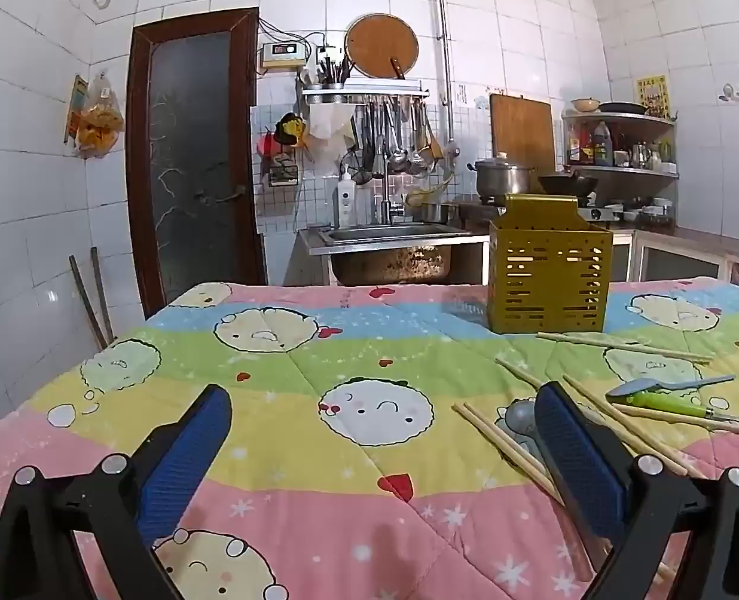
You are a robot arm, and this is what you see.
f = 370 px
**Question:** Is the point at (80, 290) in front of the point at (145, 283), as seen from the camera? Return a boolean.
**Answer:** true

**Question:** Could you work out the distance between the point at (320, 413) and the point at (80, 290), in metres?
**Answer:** approx. 1.56 m

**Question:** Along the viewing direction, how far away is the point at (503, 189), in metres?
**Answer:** approx. 1.42 m

